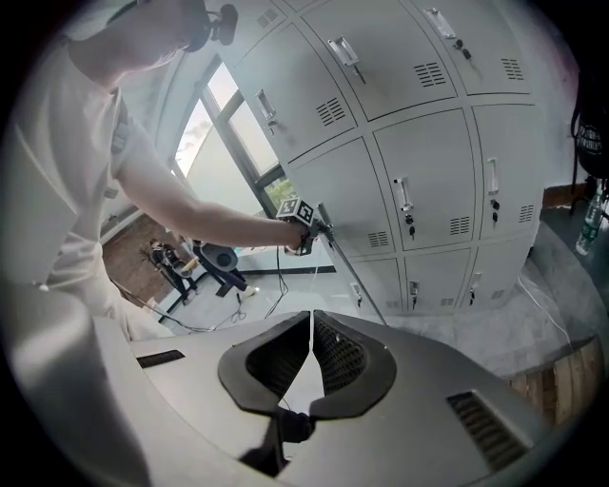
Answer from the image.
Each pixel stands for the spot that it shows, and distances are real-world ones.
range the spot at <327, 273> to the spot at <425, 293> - 1.02 metres
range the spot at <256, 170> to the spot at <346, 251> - 1.44 metres
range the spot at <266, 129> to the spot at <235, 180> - 1.61 metres
